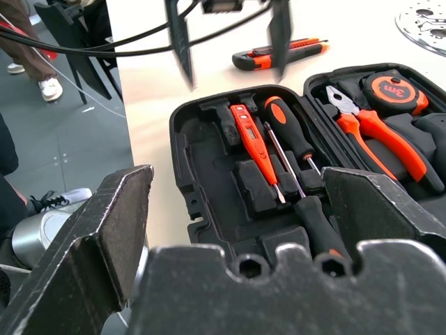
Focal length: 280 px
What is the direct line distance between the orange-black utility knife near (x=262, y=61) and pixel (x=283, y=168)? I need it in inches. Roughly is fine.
7 inches
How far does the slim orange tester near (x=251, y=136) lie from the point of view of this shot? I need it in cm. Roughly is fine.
26 centimeters
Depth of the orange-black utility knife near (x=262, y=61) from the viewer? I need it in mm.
360 millimeters
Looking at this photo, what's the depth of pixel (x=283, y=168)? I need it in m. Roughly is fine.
0.24 meters
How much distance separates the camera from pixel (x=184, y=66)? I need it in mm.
243 millimeters
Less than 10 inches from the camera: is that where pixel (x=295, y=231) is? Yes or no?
yes
